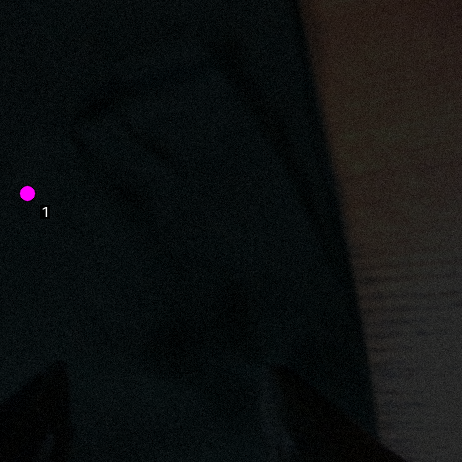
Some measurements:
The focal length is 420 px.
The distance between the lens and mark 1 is 0.12 meters.
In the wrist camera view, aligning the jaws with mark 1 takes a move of 0.04 meters to the left and 0.03 meters up.
